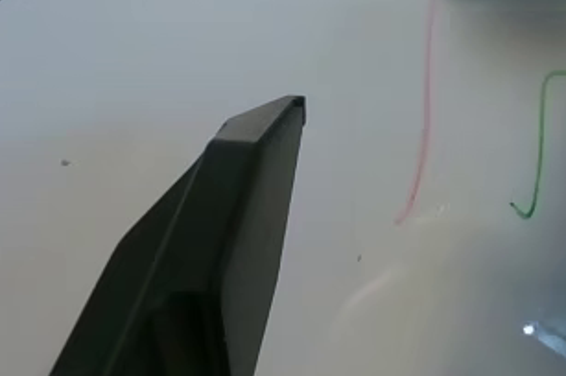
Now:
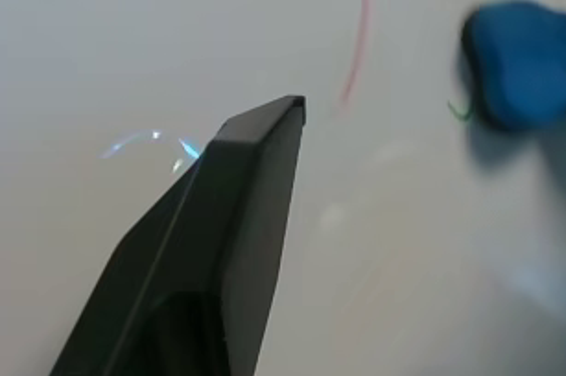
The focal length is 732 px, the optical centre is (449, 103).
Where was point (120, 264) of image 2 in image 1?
on the gripper
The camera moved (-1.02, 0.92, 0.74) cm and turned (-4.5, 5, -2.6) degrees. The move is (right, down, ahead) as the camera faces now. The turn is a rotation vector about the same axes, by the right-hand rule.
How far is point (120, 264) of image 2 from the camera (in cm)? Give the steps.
In image 1: it moves with the camera, so can't triangulate
Depth ~ 7.9 cm
